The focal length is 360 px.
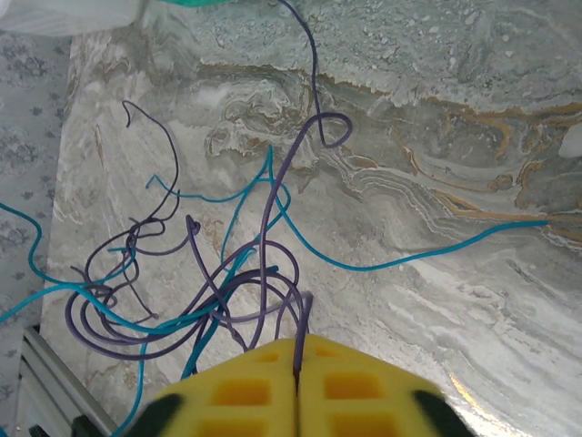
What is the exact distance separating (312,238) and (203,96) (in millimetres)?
146

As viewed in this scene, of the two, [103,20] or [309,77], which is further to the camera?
[103,20]

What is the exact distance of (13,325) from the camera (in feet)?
1.657

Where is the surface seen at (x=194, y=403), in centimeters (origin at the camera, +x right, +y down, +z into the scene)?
(-1.7, 3.2, 6.1)

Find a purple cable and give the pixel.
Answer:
(265, 227)

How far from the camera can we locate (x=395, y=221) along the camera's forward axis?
173 mm

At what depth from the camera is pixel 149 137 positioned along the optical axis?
0.314 metres

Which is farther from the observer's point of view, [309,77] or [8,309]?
[8,309]

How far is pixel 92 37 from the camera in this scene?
39.6 centimetres

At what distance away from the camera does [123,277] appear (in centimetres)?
33.6

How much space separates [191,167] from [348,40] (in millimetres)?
148

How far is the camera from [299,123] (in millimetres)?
211

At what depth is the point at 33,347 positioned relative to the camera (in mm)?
490

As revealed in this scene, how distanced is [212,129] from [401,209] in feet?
0.509

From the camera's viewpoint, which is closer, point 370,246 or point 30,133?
point 370,246

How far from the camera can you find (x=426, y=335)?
0.531ft

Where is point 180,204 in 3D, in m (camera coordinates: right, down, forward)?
(-0.089, -0.012, 0.283)

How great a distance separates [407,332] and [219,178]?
160mm
